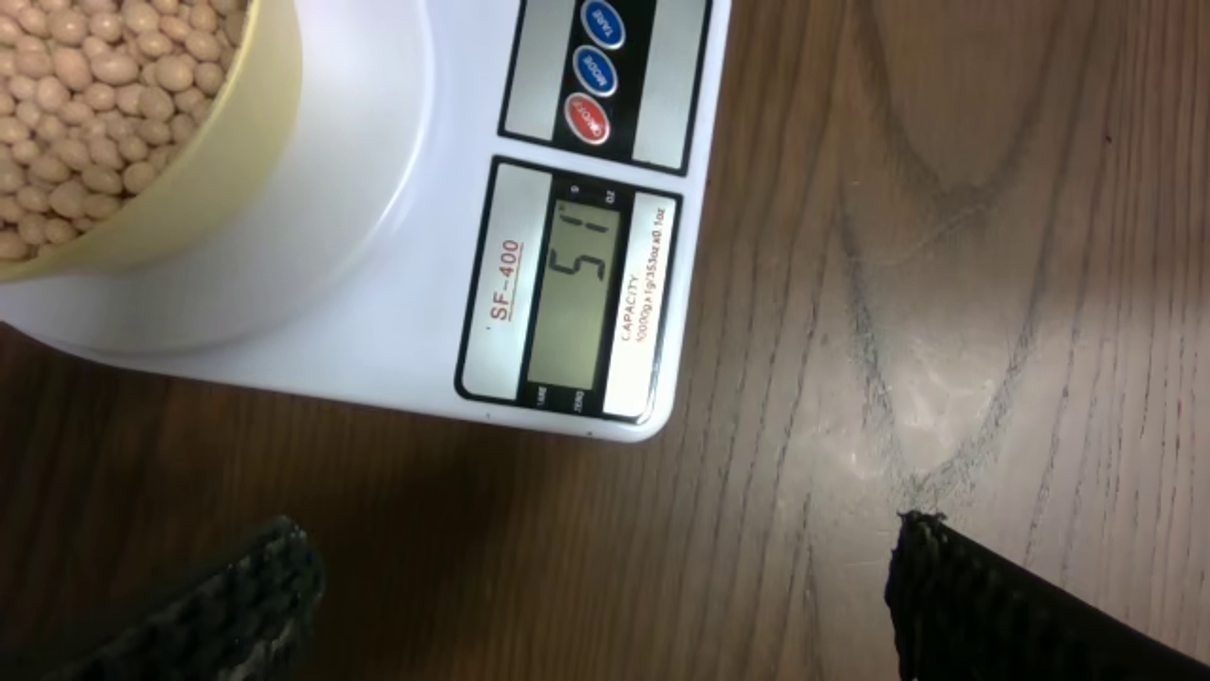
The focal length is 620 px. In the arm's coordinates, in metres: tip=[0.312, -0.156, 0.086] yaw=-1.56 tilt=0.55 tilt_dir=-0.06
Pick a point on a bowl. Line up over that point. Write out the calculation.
Bowl: pixel (263, 133)
Where the gripper would land: (592, 477)
Error right in the image ≈ -0.069 m
Error up in the image ≈ 0.078 m
Image right, in the arm's axes = (cos(yaw), sin(yaw)) = (cos(-1.56), sin(-1.56)) = (0.011, -1.000)
Image up, in the arm's axes = (-sin(yaw), cos(yaw)) = (1.000, 0.011)
Move = error right × image right + error up × image up = -0.069 × (0.011, -1.000) + 0.078 × (1.000, 0.011) = (0.077, 0.070) m
Target = tip + move = (0.312, -0.156) + (0.077, 0.070) = (0.389, -0.086) m
Length of the move = √(0.077² + 0.070²) = 0.104 m
Lined up to begin with (within 0.02 m)? 0.104 ≥ 0.02, so no
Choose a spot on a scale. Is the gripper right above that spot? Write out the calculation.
Scale: pixel (416, 265)
Where the gripper would land: (592, 477)
Error right in the image ≈ -0.048 m
Error up in the image ≈ 0.060 m
Image right, in the arm's axes = (cos(yaw), sin(yaw)) = (cos(-1.56), sin(-1.56)) = (0.011, -1.000)
Image up, in the arm's axes = (-sin(yaw), cos(yaw)) = (1.000, 0.011)
Move = error right × image right + error up × image up = -0.048 × (0.011, -1.000) + 0.060 × (1.000, 0.011) = (0.059, 0.049) m
Target = tip + move = (0.312, -0.156) + (0.059, 0.049) = (0.371, -0.107) m
Length of the move = √(0.059² + 0.049²) = 0.077 m
Lined up (within 0.02 m)? 0.077 ≥ 0.02, so no
